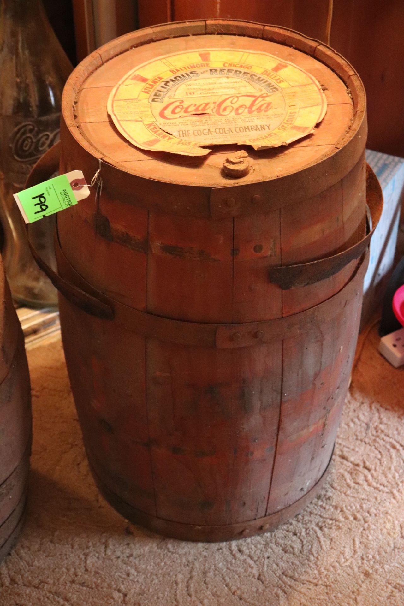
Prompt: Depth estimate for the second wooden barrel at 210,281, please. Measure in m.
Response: Depth: 1.092 metres.

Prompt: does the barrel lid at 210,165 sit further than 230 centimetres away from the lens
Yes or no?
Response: No.

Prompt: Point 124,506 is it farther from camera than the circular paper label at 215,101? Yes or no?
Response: Yes.

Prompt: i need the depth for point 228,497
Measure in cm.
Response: That's 130.7 centimetres.

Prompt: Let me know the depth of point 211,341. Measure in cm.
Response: That's 112.4 centimetres.

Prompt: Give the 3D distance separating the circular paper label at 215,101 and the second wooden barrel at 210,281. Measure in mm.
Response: roughly 242 millimetres

